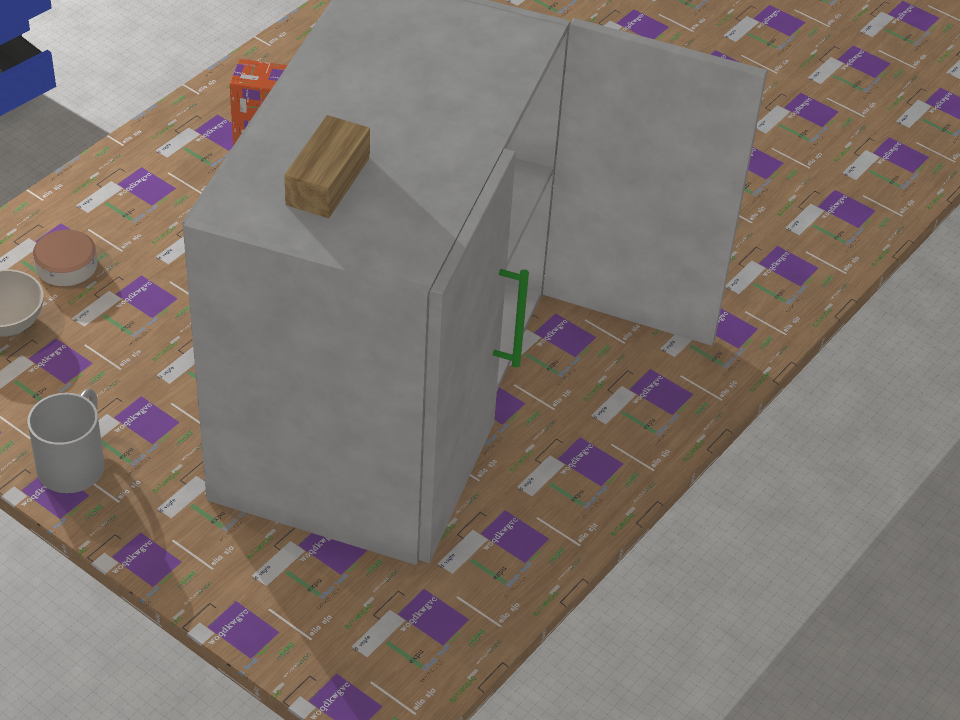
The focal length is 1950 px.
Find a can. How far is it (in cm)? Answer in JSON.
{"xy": [65, 258], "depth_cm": 267.3}
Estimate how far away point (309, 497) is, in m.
2.37
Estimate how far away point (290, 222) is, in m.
2.11
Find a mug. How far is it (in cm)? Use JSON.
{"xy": [67, 441], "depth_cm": 249.0}
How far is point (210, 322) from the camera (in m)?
2.20
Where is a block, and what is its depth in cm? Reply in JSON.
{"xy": [327, 166], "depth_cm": 210.9}
